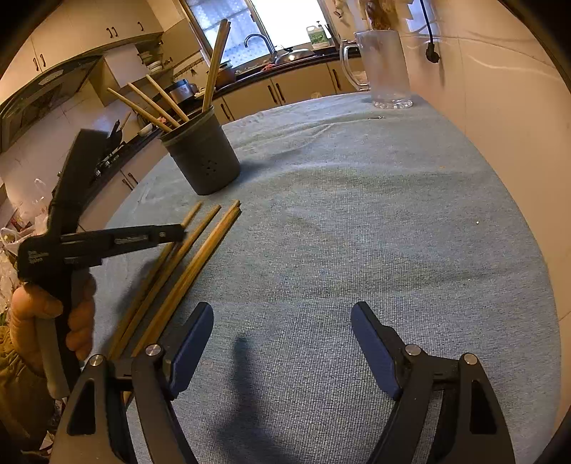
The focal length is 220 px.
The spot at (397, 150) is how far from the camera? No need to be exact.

20 centimeters.

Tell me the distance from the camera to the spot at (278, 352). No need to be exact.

12 centimeters.

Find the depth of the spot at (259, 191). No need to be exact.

23 centimeters.

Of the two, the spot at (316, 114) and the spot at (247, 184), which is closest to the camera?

The spot at (247, 184).

